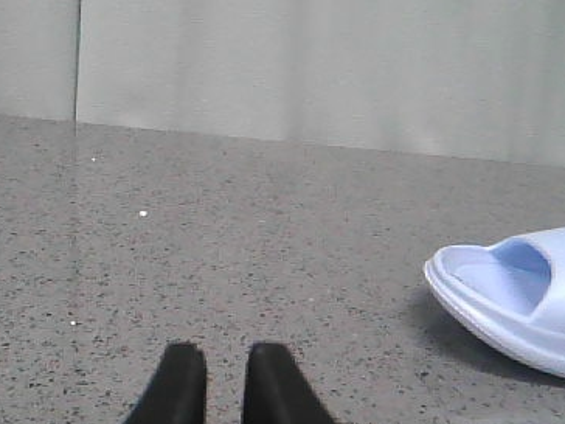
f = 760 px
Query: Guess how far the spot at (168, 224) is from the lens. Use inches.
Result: 17.8 in
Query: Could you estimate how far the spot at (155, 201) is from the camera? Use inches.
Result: 19.2 in
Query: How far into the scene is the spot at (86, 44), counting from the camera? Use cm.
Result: 61.6 cm
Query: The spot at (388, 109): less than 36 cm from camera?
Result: No
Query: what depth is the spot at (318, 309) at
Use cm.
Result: 37.2 cm
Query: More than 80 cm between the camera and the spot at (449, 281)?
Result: No
